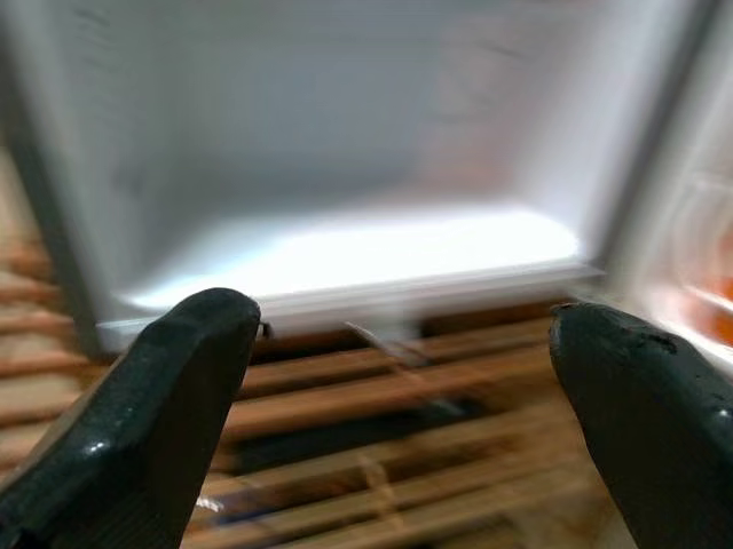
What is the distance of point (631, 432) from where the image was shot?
0.243 feet

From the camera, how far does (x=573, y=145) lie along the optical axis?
399 millimetres

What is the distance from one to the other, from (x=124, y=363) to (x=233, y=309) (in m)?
0.027

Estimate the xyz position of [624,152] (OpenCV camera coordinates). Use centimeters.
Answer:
(19.4, -8.7, 35.1)

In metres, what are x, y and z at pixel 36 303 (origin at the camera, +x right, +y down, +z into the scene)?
(-0.246, 0.027, 0.344)

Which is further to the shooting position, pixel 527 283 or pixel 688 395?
pixel 527 283

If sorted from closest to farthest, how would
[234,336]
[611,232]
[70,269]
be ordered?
[234,336] < [70,269] < [611,232]

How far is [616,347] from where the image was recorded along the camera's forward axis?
0.255 feet

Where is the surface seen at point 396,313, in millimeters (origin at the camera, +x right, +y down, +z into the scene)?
(23, 36, 367)

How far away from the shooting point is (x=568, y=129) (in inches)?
15.80

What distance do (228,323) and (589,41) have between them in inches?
15.74

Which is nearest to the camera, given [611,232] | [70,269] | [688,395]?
[688,395]

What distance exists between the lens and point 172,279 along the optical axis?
1.075 ft

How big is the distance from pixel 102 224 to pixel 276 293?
0.120m

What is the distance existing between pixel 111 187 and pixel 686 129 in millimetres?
375

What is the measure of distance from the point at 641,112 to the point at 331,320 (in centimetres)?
27.3

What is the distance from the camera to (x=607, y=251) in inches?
14.97

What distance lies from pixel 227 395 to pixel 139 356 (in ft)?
0.084

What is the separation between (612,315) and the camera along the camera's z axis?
86mm

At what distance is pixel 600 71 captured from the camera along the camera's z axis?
14.31 inches

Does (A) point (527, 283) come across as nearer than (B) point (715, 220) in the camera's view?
No

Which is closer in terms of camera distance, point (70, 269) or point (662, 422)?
point (662, 422)

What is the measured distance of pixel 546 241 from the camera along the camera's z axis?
0.415 metres
